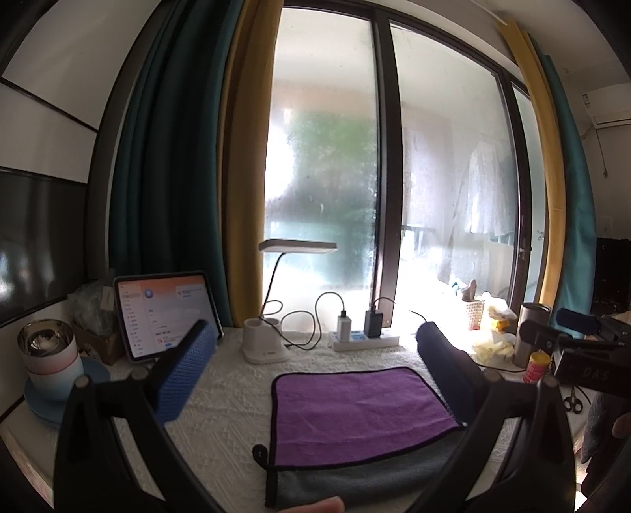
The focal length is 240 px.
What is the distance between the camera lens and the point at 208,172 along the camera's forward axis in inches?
19.75

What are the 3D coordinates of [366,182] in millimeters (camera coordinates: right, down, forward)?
(178, -246, 779)

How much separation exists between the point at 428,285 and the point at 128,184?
1032 mm

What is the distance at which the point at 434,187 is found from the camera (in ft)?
2.597

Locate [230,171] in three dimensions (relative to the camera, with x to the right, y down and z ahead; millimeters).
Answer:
(-202, -204, 540)

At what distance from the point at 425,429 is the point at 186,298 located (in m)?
0.545

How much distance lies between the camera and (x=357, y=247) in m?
0.800

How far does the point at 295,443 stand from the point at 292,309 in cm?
53.7

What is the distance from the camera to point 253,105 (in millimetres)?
511

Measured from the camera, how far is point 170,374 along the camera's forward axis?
67 millimetres

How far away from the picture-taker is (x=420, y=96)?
74.2 centimetres

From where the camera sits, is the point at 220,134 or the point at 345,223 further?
the point at 345,223

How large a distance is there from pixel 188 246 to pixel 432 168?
33.32 inches

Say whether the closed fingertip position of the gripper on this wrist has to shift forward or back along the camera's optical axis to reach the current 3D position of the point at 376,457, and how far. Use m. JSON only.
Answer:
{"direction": "forward", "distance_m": 0.096}

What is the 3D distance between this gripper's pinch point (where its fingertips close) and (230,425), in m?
0.288

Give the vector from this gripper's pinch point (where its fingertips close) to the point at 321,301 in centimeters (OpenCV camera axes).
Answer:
(2.6, 11.7, 67.0)

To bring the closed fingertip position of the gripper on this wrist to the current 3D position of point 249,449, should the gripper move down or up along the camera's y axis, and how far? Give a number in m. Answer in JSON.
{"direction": "down", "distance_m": 0.223}

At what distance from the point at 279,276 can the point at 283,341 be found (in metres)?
0.236

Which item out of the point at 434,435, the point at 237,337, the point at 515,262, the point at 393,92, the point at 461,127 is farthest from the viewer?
the point at 515,262

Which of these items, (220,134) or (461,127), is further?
(461,127)

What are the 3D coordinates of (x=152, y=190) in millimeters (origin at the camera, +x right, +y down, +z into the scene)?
(-420, -170, 511)

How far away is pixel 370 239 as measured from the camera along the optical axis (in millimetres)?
804

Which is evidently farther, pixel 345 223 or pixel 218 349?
pixel 345 223

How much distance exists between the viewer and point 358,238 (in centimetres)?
79.6

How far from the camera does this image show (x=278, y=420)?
0.302 meters

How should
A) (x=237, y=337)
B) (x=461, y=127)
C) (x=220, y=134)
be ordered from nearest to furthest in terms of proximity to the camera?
(x=220, y=134), (x=237, y=337), (x=461, y=127)

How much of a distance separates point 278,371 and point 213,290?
267mm
